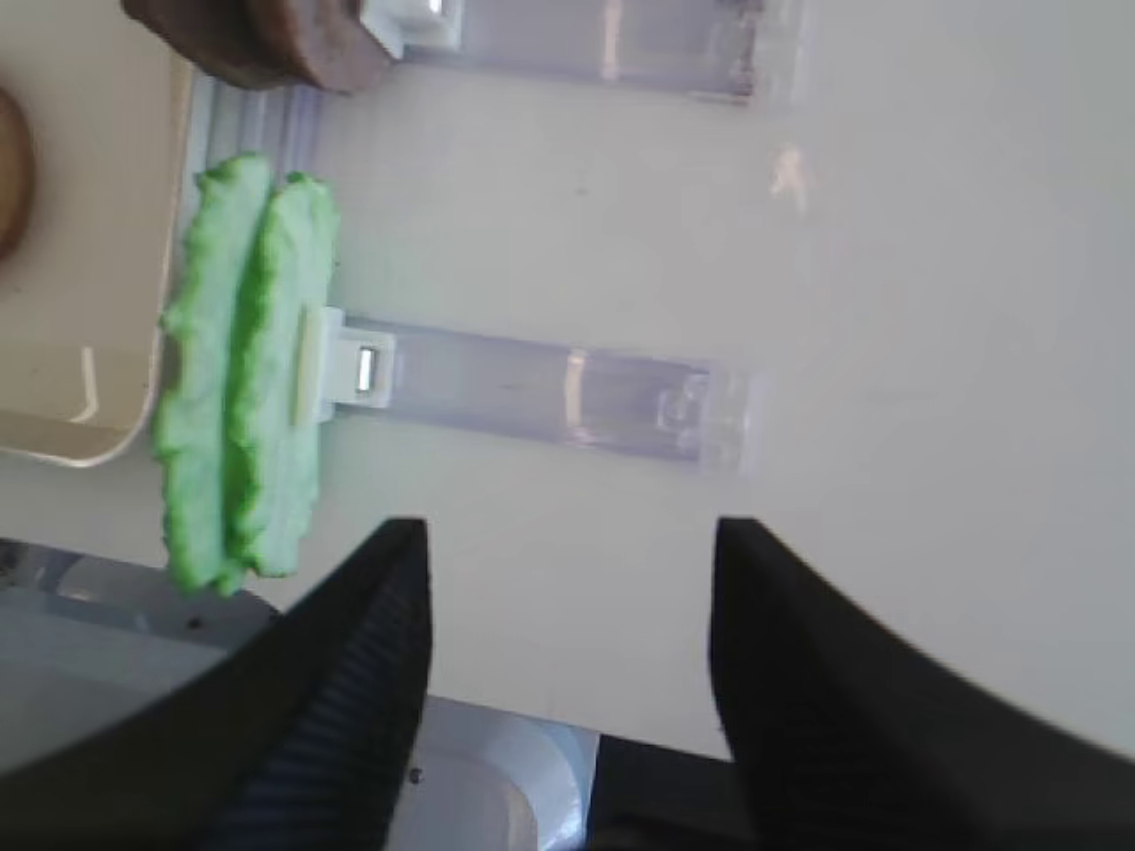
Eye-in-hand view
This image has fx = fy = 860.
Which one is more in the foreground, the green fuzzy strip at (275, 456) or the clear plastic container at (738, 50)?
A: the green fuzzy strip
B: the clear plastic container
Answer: A: the green fuzzy strip
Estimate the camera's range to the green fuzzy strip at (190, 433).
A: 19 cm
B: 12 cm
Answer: A: 19 cm
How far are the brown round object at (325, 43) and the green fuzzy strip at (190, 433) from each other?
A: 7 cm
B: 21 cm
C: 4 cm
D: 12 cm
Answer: D: 12 cm
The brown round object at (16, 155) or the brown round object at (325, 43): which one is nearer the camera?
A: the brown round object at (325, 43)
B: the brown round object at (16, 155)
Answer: A: the brown round object at (325, 43)
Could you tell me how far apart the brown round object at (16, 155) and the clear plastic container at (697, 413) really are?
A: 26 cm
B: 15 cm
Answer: A: 26 cm
